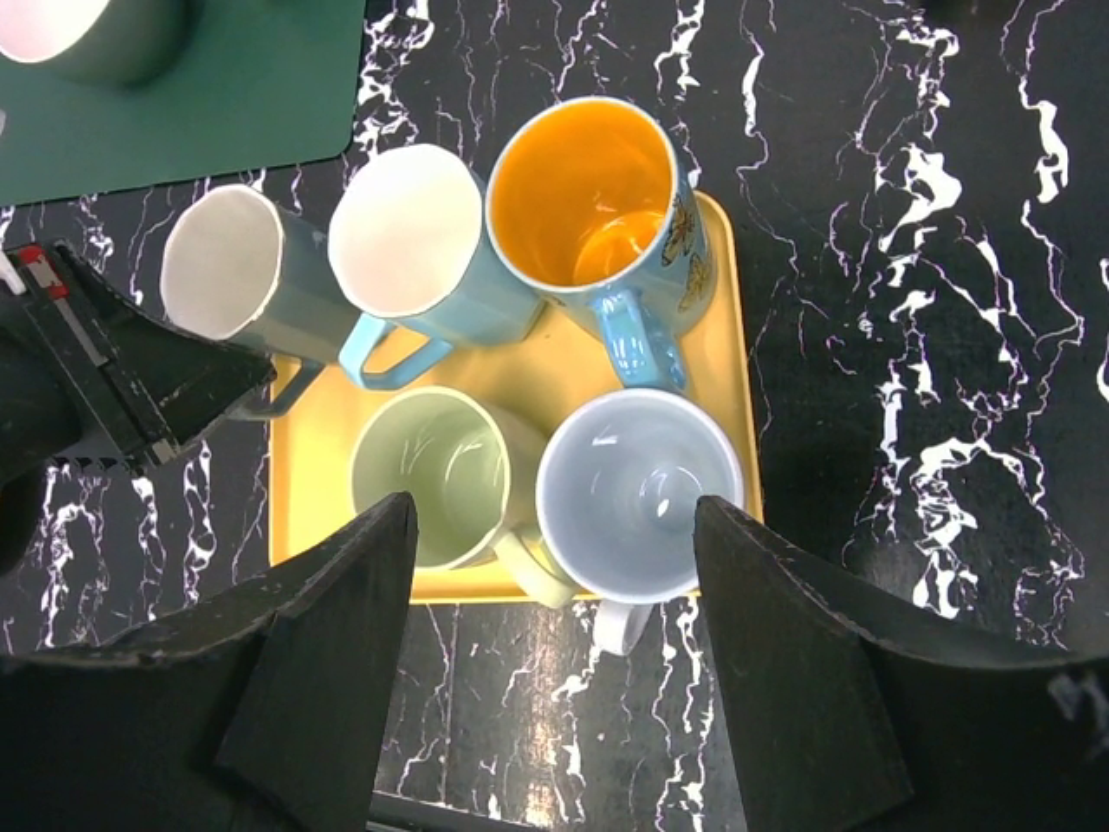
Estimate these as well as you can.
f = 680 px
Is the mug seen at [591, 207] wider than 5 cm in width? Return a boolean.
true
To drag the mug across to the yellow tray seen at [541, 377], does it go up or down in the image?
down
